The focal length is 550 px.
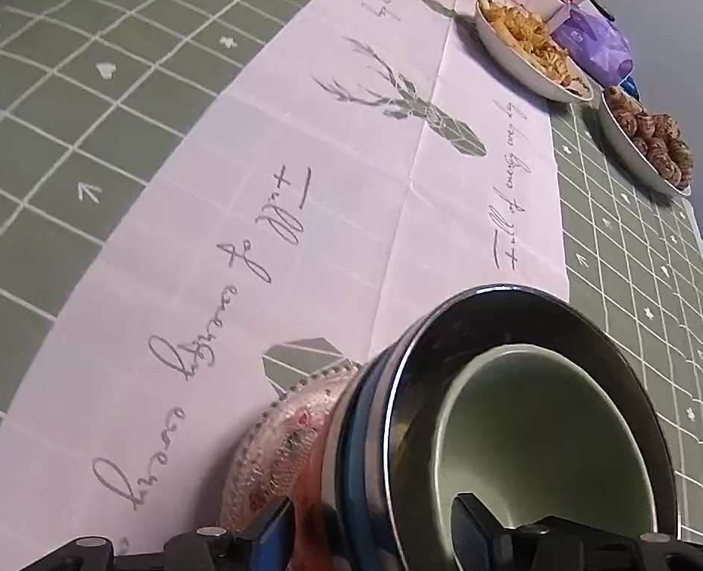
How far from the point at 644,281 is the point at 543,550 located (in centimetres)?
50.9

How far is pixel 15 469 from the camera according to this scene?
0.174 m

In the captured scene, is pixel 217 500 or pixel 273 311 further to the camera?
pixel 273 311

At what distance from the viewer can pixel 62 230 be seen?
0.238 meters

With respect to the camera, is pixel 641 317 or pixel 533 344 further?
pixel 641 317

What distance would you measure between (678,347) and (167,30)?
53.4cm

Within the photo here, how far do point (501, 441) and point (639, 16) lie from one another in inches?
43.90

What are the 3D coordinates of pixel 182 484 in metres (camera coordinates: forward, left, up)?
(0.204, 0.069, -0.077)

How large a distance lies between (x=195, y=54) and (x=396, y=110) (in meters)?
0.167

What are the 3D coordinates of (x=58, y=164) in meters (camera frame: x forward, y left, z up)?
(0.257, 0.152, 0.068)

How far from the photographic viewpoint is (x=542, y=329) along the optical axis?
168 mm

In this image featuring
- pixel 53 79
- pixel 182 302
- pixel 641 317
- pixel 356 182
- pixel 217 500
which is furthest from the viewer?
pixel 641 317

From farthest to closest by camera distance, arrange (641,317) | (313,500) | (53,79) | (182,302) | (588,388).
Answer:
(641,317), (53,79), (182,302), (588,388), (313,500)

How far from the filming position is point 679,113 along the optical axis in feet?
3.489

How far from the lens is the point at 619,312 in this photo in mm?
451

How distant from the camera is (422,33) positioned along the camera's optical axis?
0.562 metres

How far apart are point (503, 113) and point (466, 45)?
4.75 inches

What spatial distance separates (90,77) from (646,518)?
0.363m

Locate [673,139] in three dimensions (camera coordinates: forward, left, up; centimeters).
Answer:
(66.4, -44.2, 22.3)

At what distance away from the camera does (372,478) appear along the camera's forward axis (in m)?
0.115

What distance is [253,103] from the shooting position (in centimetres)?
35.5

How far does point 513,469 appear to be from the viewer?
0.177 m

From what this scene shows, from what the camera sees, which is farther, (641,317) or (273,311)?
(641,317)
